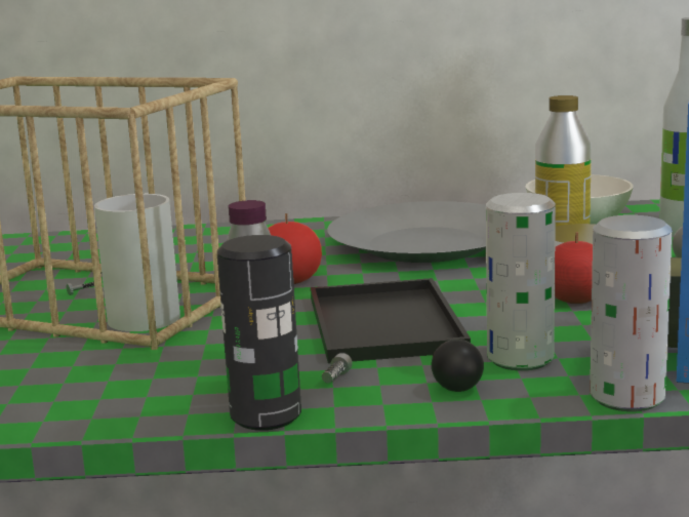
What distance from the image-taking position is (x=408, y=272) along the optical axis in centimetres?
114.7

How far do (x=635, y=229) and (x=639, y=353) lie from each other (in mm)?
88

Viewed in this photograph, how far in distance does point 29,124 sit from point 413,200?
2.140ft

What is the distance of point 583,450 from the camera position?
0.807 m

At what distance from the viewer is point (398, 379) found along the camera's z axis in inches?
34.67

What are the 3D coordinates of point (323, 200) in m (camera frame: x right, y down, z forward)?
(-0.028, -0.077, 1.486)

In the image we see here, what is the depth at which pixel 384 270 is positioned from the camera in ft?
3.798

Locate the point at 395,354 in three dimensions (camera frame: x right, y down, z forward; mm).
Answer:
(42, 79, 922)

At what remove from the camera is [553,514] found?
1631 mm

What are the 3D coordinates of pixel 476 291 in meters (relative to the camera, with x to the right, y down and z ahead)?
(0.127, 0.032, 1.078)

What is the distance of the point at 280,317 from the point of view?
77.8 cm

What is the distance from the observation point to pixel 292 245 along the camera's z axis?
1092mm

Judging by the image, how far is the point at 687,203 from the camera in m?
0.811

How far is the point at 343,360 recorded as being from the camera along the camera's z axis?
2.915 feet

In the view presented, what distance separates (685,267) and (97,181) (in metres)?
0.872

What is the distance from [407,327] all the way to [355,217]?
0.331 metres

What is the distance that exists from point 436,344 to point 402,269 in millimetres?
243

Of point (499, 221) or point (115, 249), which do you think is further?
point (115, 249)

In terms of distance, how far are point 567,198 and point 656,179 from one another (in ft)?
1.216
